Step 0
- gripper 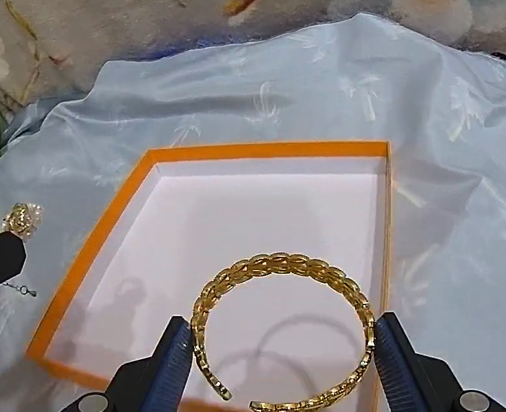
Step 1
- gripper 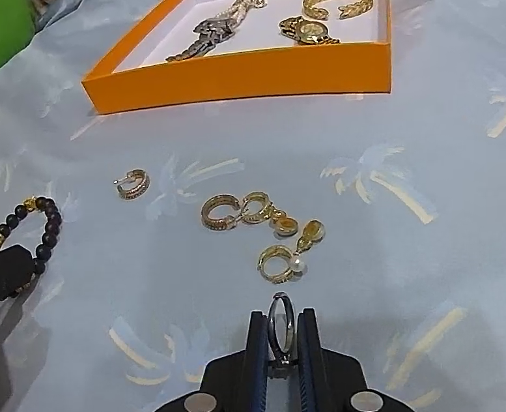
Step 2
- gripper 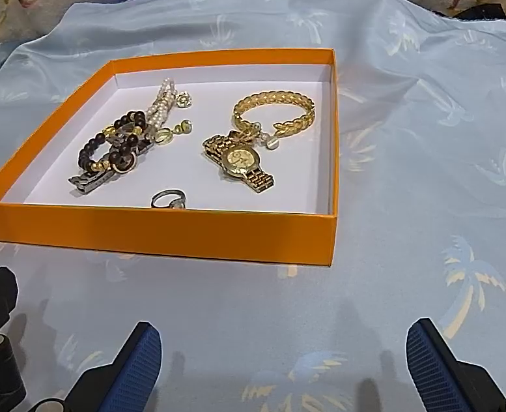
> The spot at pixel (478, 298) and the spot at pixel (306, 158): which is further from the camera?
It would be the spot at pixel (306, 158).
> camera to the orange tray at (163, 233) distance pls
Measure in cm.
18.7 centimeters, roughly.
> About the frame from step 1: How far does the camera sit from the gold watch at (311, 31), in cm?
About 26.6 centimeters.
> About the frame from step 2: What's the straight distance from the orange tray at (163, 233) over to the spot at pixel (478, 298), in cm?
15.0 centimeters or so.
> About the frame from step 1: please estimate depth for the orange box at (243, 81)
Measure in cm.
About 23.0 centimeters.
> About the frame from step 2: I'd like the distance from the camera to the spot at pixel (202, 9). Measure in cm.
38.6 centimeters from the camera.
